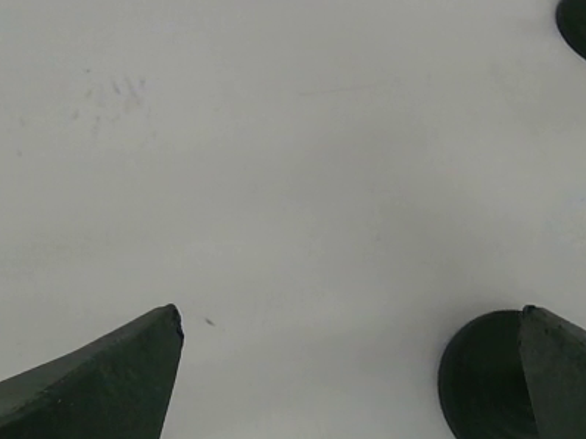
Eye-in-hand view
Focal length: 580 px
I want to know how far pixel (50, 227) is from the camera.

I'd say 401 millimeters.

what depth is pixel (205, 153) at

Approximately 440 millimeters.

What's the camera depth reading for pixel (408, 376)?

It's roughly 372 millimeters from the lens.

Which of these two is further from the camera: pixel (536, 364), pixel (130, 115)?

Pixel (130, 115) sits farther back.

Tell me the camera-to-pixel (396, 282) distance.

404 millimeters.

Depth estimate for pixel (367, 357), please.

Around 376 millimeters.

